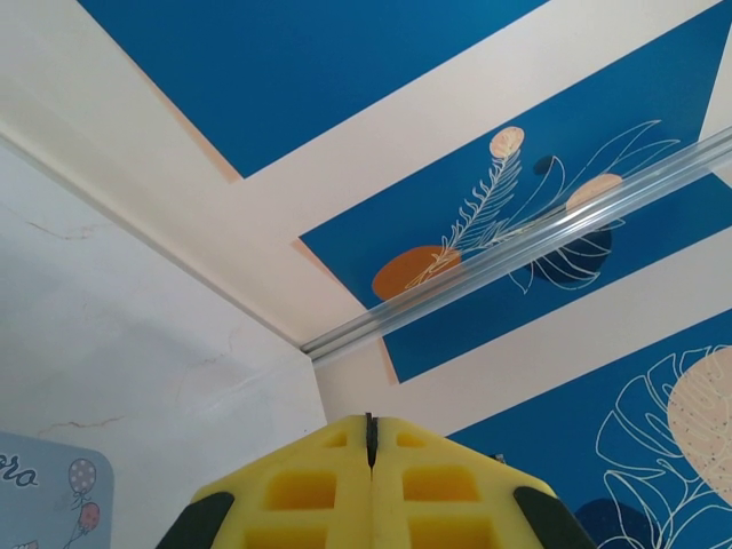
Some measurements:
The surface at (211, 144): more than 0.79 m from the lens or not? -> No.
Please give distance of the surface at (127, 252) from the surface at (211, 144). I need it in m. -> 0.143 m.
Give the 3D distance separating the surface at (499, 34) and the surface at (495, 150). I need it in m. -> 0.162 m.
Is the gap between the camera and the surface at (21, 429) smaller than 0.39 m? -> Yes.
What distance separates the surface at (491, 137) from the camera in m? -> 0.598 m.
I need to know: is the surface at (495, 150) over 1.2 m from the camera? -> No.
